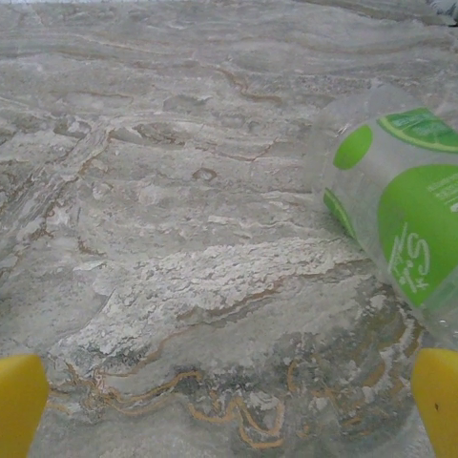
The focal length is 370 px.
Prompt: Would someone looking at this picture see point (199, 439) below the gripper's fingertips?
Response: Yes.

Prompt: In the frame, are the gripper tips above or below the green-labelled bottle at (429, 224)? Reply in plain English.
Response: The gripper tips appear below the green-labelled bottle at (429, 224) in the frame.

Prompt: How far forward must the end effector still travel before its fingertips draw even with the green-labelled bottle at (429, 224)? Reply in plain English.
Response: Approximately 5.7 cm.

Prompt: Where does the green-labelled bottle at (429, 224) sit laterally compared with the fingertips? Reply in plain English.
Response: About 7.6 cm to the right.

